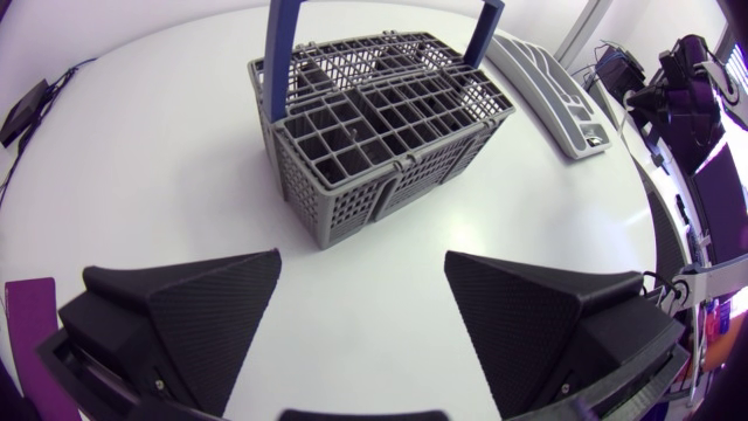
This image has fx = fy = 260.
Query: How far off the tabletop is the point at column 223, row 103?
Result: 0 mm.
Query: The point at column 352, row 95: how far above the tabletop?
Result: 119 mm.
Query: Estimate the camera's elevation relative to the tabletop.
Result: 246 mm.
